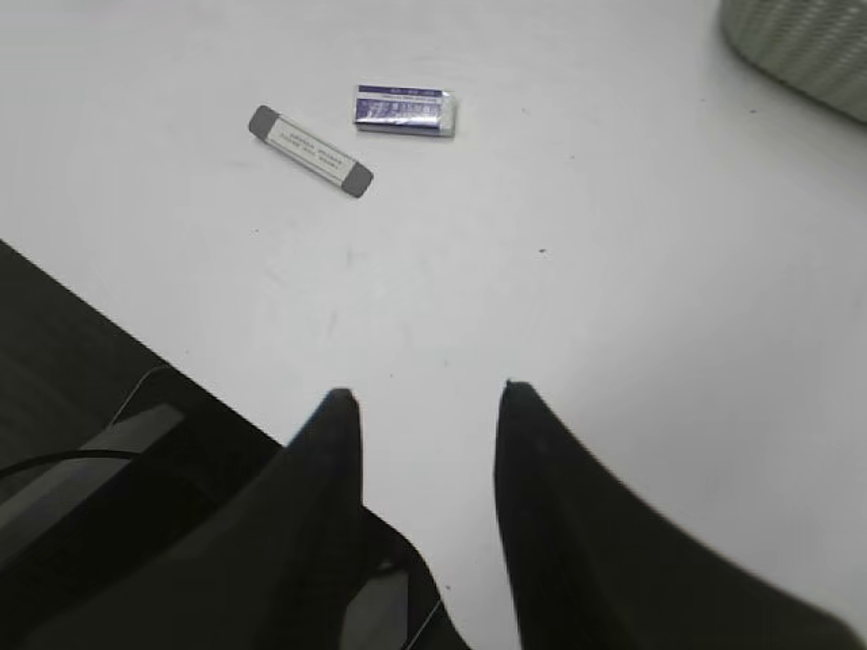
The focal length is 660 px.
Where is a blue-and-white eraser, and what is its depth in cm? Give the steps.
Position in the image: (420, 111)
Opposite edges: (356, 107), (454, 114)
Span in the image = sqrt((454 - 356)^2 + (114 - 107)^2) = 98 px
Physical span: about 4.8 cm
Depth = focal length * physical span / span in the image = 660 * 4.8 / 98 = 32.3 cm
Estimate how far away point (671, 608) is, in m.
0.060
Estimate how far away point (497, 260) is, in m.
0.321
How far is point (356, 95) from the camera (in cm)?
32.4
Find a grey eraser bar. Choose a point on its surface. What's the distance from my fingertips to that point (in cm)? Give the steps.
Where the fingertips would meet: at (430, 440), depth: about 12.1 cm
Grey eraser bar: at (295, 142), depth: about 32.5 cm
Ahead = object depth - fingertip depth = 32.5 - 12.1 = 20.4 cm
Right of the fingertips: about -6.7 cm
Down from the fingertips: about -10.2 cm
Distance = sqrt(ahead^2 + right^2 + down^2) = sqrt(20.4^2 + (-6.7)^2 + (-10.2)^2) = 23.8 cm
